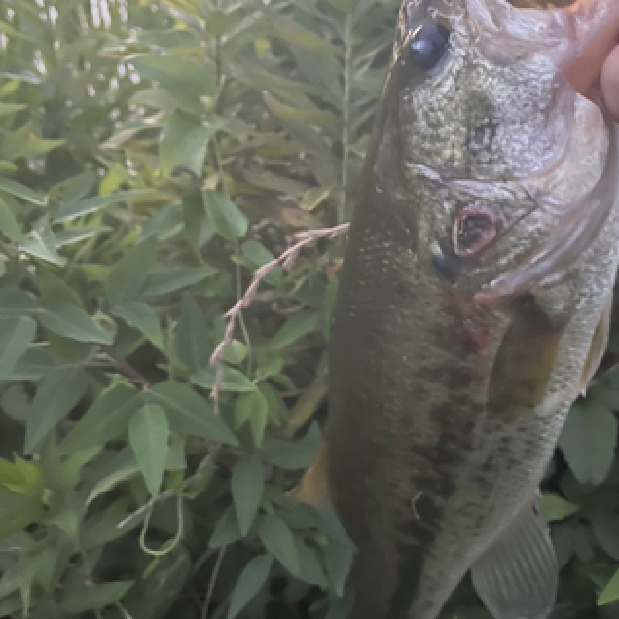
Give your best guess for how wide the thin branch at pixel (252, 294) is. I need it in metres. Approximately 0.004 metres.
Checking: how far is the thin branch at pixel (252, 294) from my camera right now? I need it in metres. The camera is 0.352 metres from the thin branch at pixel (252, 294).
